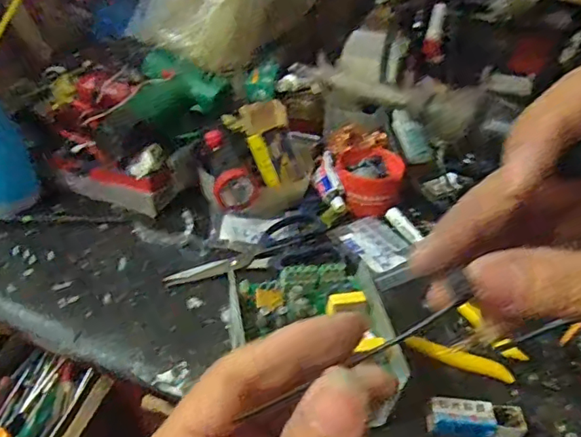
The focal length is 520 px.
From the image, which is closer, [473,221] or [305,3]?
[473,221]

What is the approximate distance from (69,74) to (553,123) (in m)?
0.686

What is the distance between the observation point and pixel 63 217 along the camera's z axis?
0.573m

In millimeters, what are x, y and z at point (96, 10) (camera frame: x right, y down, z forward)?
(-279, -296, 754)

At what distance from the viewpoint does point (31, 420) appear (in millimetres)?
487

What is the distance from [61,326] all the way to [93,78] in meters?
0.345

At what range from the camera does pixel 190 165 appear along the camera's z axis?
0.616 meters

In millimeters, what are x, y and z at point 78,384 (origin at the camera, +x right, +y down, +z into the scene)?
(-213, 167, 503)

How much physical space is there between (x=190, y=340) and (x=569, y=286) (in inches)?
13.77

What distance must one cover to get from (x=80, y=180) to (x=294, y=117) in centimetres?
29.1

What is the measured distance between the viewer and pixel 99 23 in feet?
2.478

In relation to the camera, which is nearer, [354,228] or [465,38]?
[354,228]

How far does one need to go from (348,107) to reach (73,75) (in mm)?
377

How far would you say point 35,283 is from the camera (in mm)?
499

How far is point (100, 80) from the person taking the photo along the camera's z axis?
66.4cm

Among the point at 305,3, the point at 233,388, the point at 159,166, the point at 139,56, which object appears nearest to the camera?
the point at 233,388

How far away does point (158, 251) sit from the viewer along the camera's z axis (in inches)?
21.13

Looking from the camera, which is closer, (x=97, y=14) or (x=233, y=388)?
(x=233, y=388)

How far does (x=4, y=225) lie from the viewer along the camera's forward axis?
1.833 ft

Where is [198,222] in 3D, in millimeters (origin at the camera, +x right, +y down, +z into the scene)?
(-102, 5, 571)

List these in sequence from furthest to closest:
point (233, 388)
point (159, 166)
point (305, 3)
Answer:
point (305, 3)
point (159, 166)
point (233, 388)

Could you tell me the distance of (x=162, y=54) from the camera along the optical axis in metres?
0.668

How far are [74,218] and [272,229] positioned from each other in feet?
0.730
